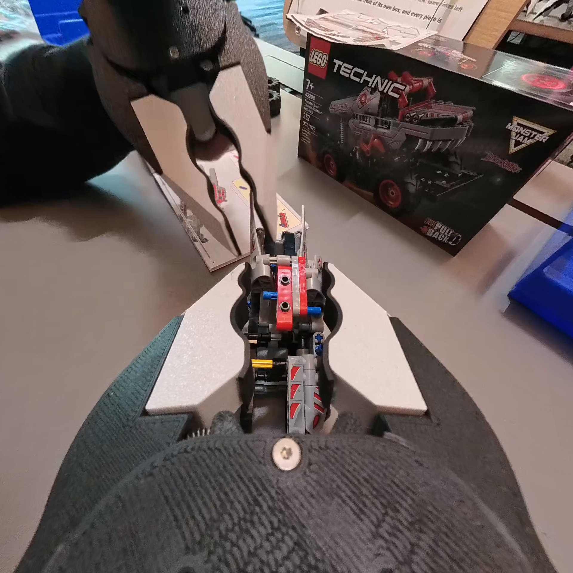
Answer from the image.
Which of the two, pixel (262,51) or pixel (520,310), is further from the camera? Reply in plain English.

Pixel (262,51) is deeper.

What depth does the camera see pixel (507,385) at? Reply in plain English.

0.199 m or so.

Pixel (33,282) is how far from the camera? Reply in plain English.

Its depth is about 0.233 m.

